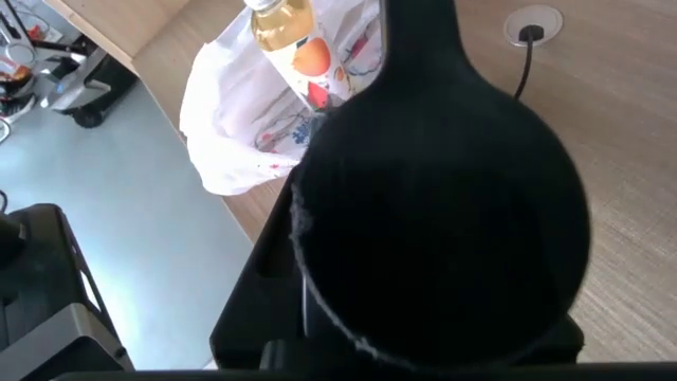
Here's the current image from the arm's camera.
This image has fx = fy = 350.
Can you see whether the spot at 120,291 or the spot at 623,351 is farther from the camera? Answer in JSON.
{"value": "spot at 120,291"}
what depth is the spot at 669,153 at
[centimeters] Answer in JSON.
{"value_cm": 29}
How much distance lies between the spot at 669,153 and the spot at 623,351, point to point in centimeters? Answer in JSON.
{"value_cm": 17}
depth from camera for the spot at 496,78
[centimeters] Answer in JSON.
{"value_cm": 38}
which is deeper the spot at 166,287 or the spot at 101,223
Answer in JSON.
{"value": "spot at 101,223"}
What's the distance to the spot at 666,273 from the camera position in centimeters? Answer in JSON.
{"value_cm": 26}
